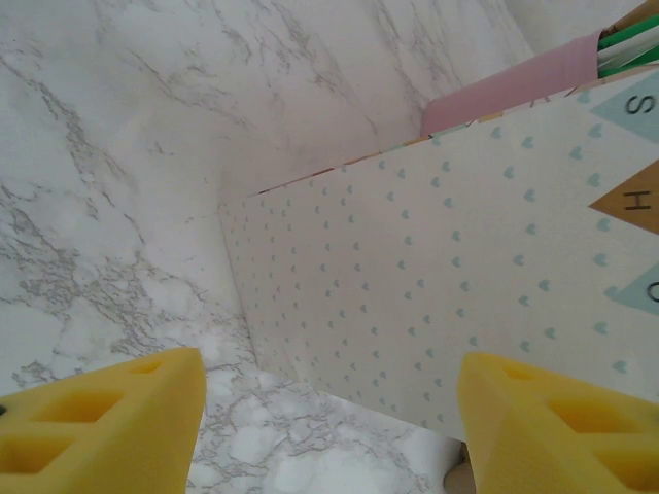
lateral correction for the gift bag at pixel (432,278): Right
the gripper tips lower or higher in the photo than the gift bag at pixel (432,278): Lower
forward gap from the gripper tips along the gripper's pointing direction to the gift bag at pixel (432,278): 5.2 centimeters
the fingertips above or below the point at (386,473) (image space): Above
